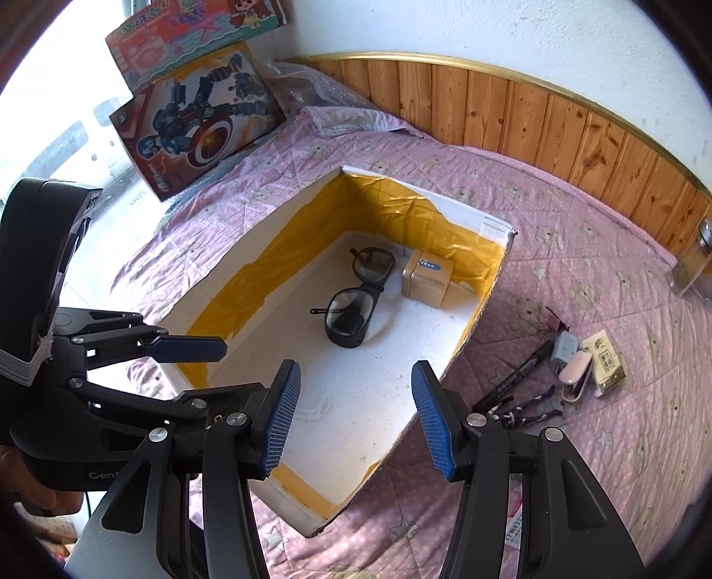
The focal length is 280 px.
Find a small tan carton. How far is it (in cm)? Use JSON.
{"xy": [427, 279], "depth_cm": 29.7}
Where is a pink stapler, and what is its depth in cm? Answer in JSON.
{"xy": [576, 377], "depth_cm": 21.0}
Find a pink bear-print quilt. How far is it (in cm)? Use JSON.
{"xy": [579, 250], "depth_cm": 35.3}
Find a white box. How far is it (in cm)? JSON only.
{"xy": [214, 285], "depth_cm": 25.7}
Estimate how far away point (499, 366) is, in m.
0.272
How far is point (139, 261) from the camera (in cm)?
46.0
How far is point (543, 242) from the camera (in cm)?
37.1
